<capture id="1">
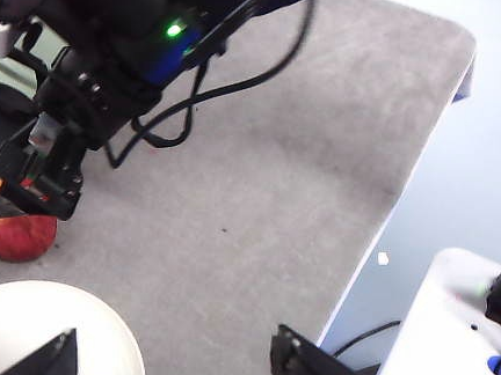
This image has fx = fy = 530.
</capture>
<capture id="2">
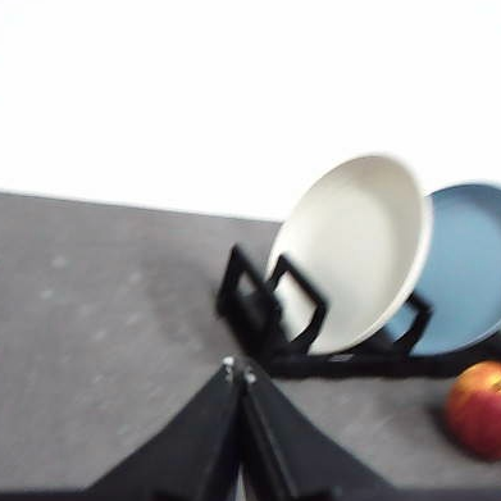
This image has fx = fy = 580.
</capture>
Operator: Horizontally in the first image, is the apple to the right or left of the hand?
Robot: left
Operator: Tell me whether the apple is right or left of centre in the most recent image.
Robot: right
